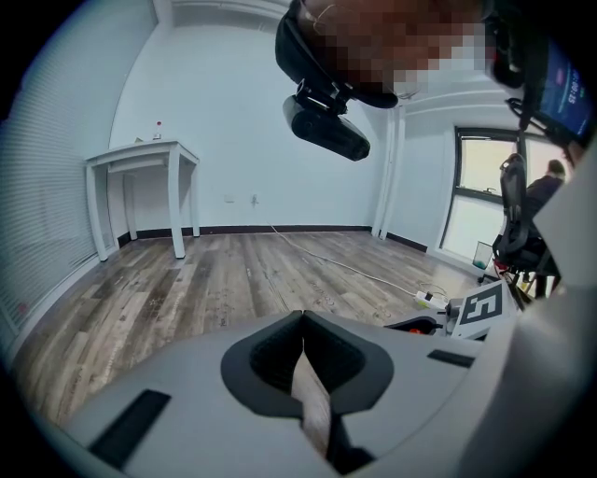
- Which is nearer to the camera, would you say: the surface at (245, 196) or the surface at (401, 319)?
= surface at (401, 319)
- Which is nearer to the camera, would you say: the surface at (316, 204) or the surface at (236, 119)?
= surface at (236, 119)
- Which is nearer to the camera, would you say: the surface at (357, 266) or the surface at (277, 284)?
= surface at (277, 284)
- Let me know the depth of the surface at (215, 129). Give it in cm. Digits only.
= 102.9
